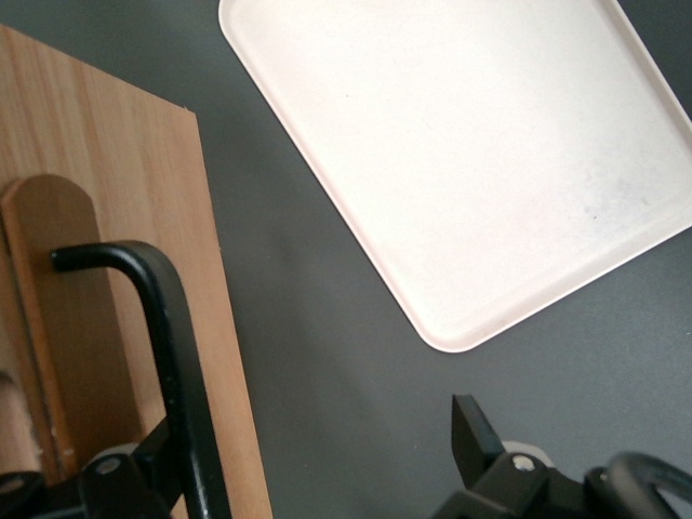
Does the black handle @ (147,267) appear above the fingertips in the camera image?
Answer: Yes.
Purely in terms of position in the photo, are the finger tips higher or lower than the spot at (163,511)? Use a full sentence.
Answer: The finger tips are higher in the photo.
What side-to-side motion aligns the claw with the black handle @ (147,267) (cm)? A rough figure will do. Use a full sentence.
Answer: The arm's lateral step to align the jaws with the black handle @ (147,267) is 5 cm to the left.
